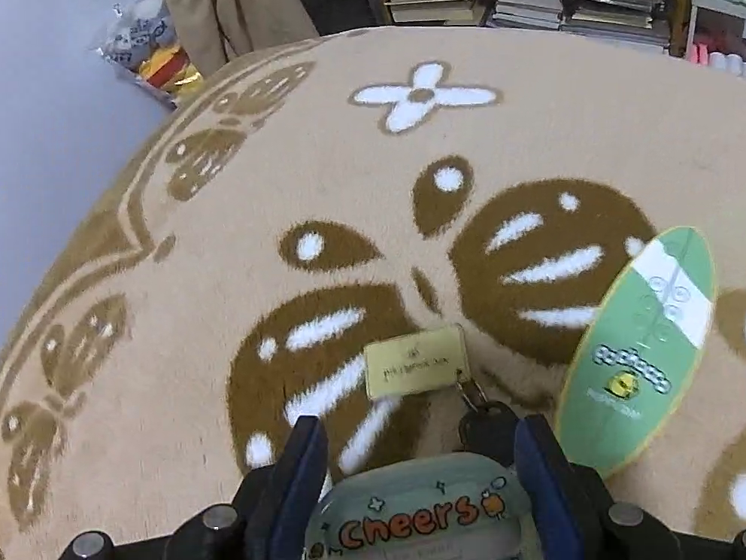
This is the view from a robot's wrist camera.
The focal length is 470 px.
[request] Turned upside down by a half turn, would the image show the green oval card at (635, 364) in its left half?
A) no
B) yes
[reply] B)
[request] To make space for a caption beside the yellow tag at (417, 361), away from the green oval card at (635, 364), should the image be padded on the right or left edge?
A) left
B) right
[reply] A)
